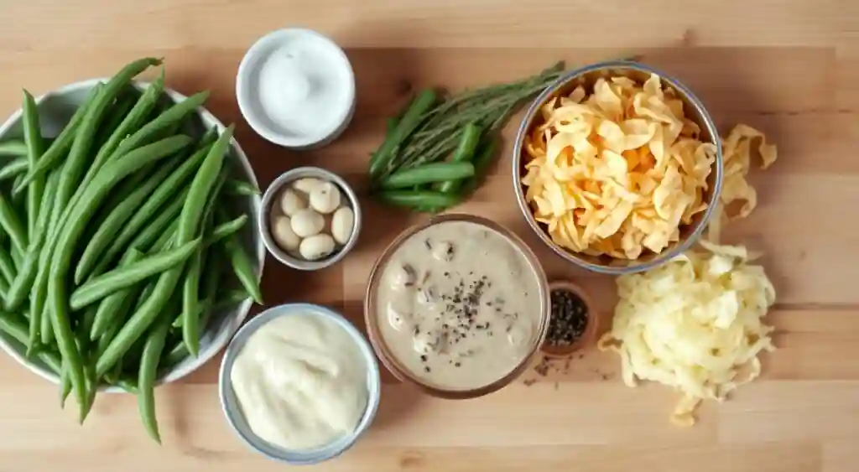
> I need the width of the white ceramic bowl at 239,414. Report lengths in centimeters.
It measures about 7.9 centimeters.
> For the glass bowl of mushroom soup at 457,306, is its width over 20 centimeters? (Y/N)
N
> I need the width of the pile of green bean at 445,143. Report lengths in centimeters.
5.4 centimeters
